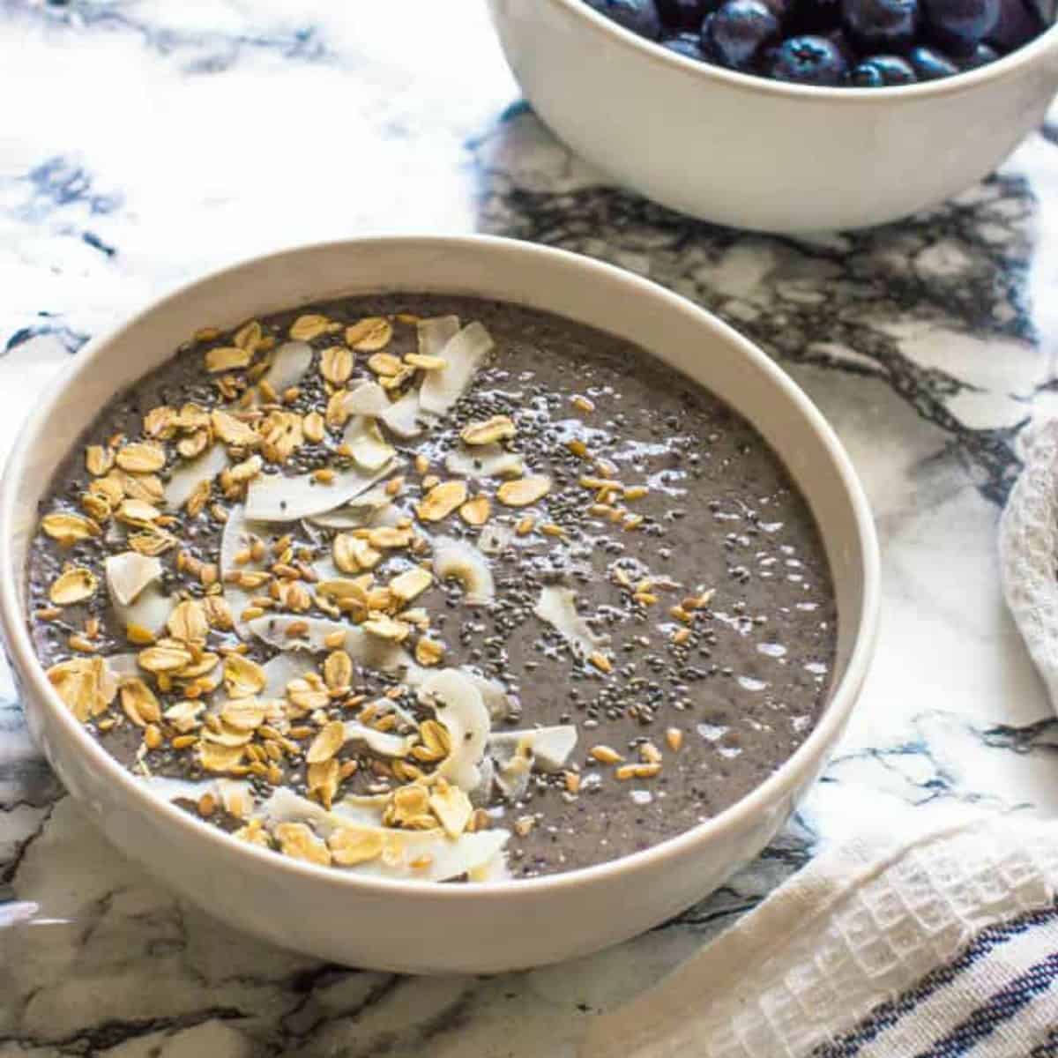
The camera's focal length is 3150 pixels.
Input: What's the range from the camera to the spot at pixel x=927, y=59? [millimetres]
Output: ~623 millimetres
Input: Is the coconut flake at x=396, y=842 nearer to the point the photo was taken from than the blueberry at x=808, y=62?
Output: yes
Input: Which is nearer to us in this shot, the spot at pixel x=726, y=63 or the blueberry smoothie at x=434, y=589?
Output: the blueberry smoothie at x=434, y=589
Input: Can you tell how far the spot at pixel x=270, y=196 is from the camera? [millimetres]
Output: ~659 millimetres
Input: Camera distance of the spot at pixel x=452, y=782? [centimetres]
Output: ~51.1 centimetres
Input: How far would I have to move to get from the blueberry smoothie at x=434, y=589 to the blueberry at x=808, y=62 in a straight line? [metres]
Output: ~0.146 metres
